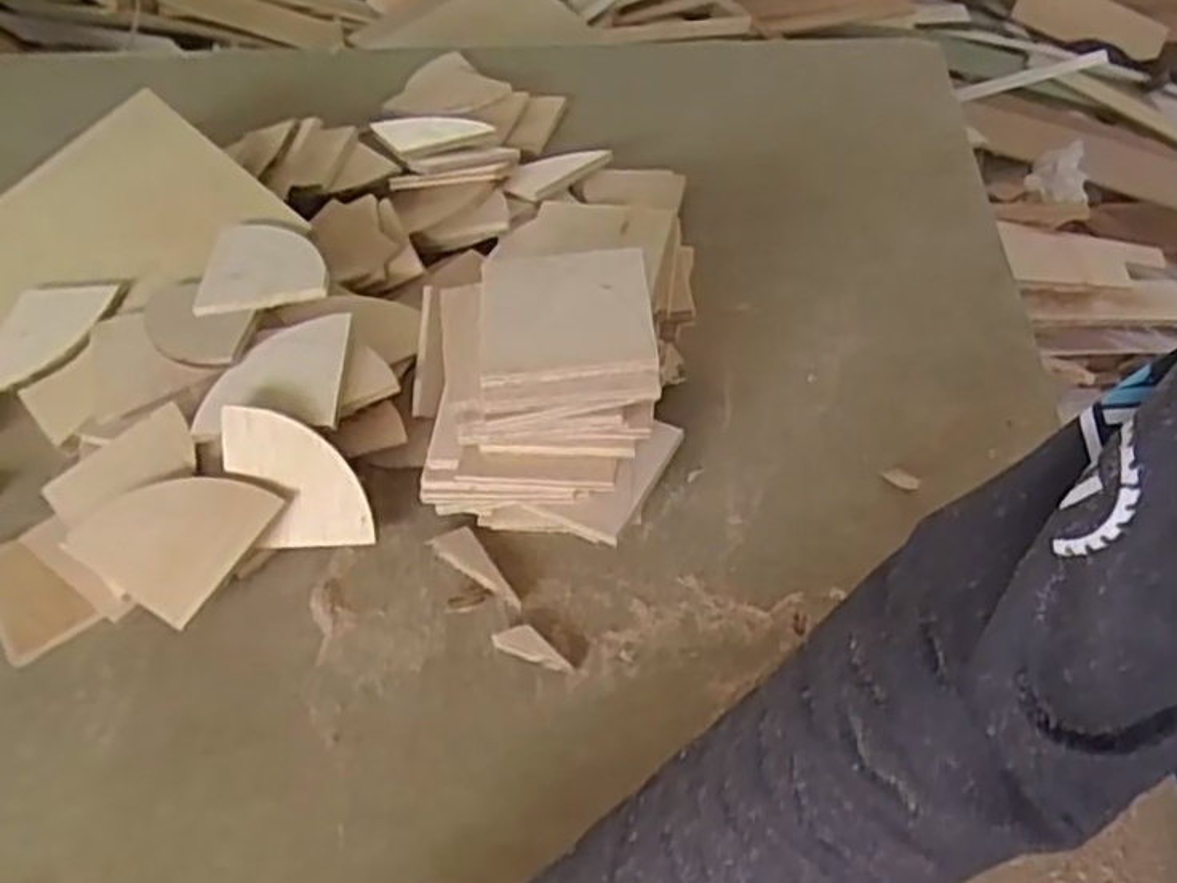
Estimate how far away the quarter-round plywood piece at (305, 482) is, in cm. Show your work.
Edges: (223, 408), (375, 542)
Physical size ≈ 13.8 cm
Size in pixels = √((375 - 223)² + (542 - 408)²) = 203 px
Focal length ≈ 980 px
Distance from the camera = focal length · physical size / size in pixels = 980 · 13.8 / 203 = 66.6 cm
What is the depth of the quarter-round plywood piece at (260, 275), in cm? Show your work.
Edges: (196, 292), (329, 279)
Physical size ≈ 10.4 cm
Size in pixels = √((329 - 196)² + (292 - 279)²) = 134 px
Distance from the camera = focal length · physical size / size in pixels = 980 · 10.4 / 134 = 76.1 cm
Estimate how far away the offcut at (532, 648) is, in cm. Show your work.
Edges: (491, 638), (574, 669)
Physical size ≈ 5.7 cm
Size in pixels = √((574 - 491)² + (669 - 638)²) = 89 px
Distance from the camera = focal length · physical size / size in pixels = 980 · 5.7 / 89 = 62.8 cm
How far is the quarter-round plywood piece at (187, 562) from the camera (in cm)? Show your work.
Edges: (253, 483), (149, 612)
Physical size ≈ 10.9 cm
Size in pixels = √((253 - 149)² + (612 - 483)²) = 166 px
Distance from the camera = focal length · physical size / size in pixels = 980 · 10.9 / 166 = 64.3 cm
